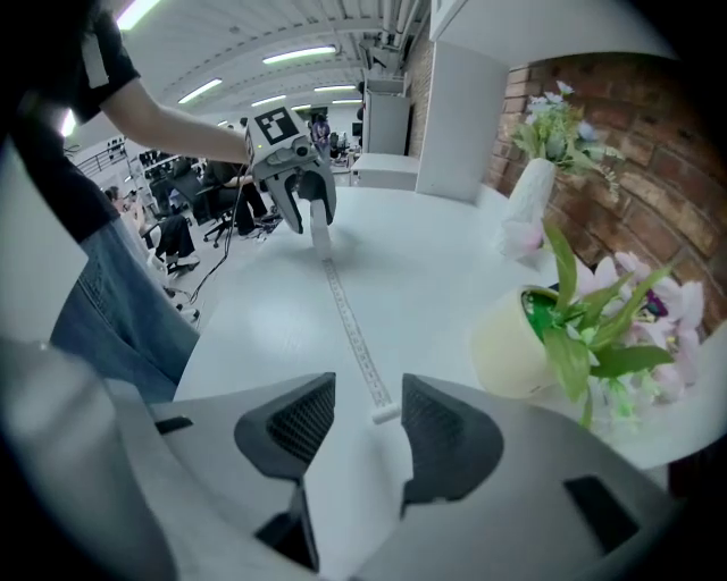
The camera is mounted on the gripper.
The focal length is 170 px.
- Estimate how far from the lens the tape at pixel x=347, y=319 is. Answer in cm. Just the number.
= 19.8
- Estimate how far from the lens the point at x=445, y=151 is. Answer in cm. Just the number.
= 42.7
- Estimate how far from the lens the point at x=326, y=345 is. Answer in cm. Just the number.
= 17.4
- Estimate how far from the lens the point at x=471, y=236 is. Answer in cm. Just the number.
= 35.2
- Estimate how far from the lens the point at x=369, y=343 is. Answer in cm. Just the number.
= 18.0
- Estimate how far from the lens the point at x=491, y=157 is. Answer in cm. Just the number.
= 40.9
